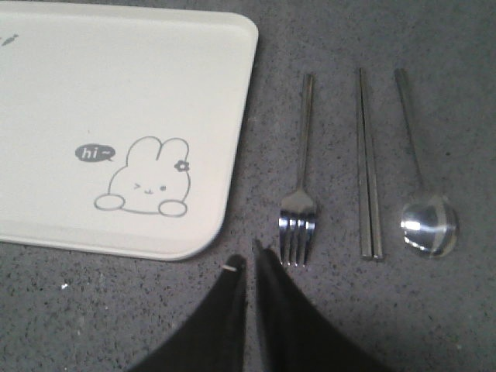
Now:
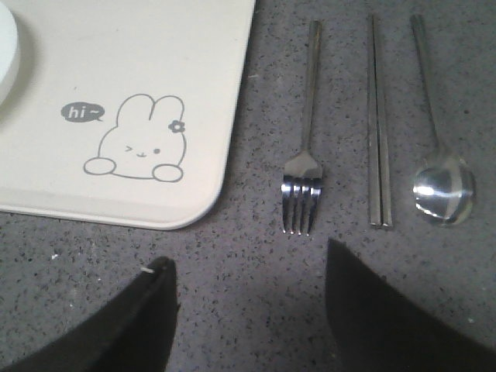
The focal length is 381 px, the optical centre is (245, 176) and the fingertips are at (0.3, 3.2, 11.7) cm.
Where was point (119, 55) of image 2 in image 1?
[130, 102]
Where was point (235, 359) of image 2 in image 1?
out of view
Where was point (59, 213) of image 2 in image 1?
[70, 245]
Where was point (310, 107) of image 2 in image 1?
[304, 149]
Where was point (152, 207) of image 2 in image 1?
[157, 239]
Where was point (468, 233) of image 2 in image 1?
[454, 265]
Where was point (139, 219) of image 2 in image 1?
[146, 251]
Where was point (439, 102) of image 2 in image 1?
[422, 145]
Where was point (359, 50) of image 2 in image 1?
[349, 99]
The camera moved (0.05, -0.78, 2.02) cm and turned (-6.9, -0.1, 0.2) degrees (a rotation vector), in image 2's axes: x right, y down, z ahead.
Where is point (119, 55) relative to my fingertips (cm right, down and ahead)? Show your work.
Match in image 1: (130, 102)
Lens distortion: small
With the camera's turn undone = (130, 102) rotated by (6.9, 0.1, -0.2) degrees = (127, 53)
Parallax in x = 127 − 119 = 8 px, too small to triangulate
Depth by eye ≈ 30.6 cm
Right of the camera = (x − centre x) × depth ÷ focal length = (119 − 245) × 30.6 ÷ 381 = -10.1 cm
Down from the camera = (y − centre y) × depth ÷ focal length = (55 − 176) × 30.6 ÷ 381 = -9.7 cm
From the fingertips = (right, down, depth) − fingertips = (-10.1, -9.7, 30.6) − (0.3, 3.2, 11.7) = (-10.4, -12.9, 18.9) cm
If I closed now, would that point be between the fingertips? no
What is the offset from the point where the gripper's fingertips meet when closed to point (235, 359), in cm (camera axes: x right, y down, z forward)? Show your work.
Match in image 1: out of view, so can't triangulate
Depth by eye ≈ 20.3 cm
Right of the camera ≈ -0.6 cm
Down from the camera ≈ 9.6 cm
From the fingertips = (right, down, depth) − fingertips = (-0.6, 9.6, 20.3) − (0.3, 3.2, 11.7) = (-0.9, 6.4, 8.6) cm
If I closed now, would that point be between the fingertips? no
